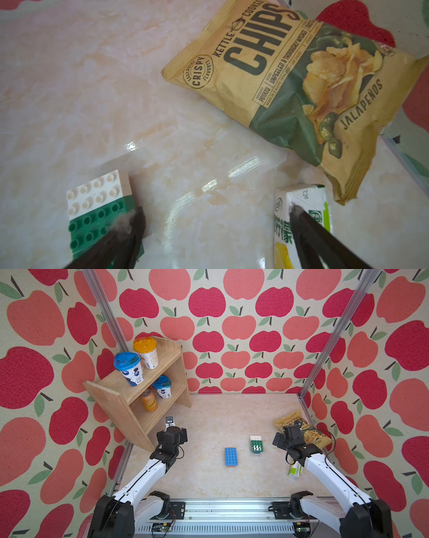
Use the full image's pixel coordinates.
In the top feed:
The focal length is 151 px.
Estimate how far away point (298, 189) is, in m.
0.166
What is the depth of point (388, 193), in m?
0.199
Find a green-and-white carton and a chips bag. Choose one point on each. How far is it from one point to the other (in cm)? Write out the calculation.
Green-and-white carton: pixel (283, 227), depth ≈ 16.2 cm
Chips bag: pixel (290, 81), depth ≈ 16.5 cm
Gap in the image plane ≈ 14.7 cm
Depth gap = 16.5 - 16.2 = 0.3 cm
Straight-line distance = sqrt(gap in the image plane^2 + depth gap^2) = sqrt(14.7^2 + 0.3^2) = 14.7 cm
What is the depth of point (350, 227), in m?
0.190
